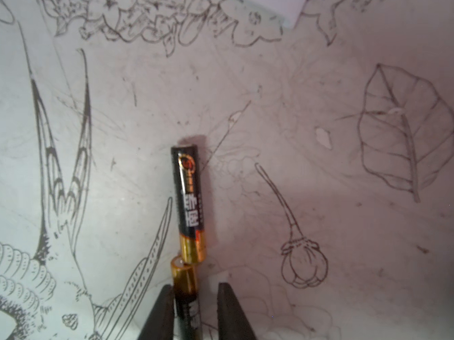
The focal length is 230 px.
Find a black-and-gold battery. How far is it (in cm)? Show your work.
Pixel: (184, 154)
Edges: (184, 146), (194, 263)
Apparent span = √((194 − 184)² + (263 − 146)²) = 117 px
Physical span ≈ 4.3 cm
Distance = focal length × physical span ÷ apparent span = 230 × 4.3 ÷ 117 = 8.5 cm
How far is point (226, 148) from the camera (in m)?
0.09
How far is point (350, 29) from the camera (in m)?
0.08
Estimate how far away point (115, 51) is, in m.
0.09
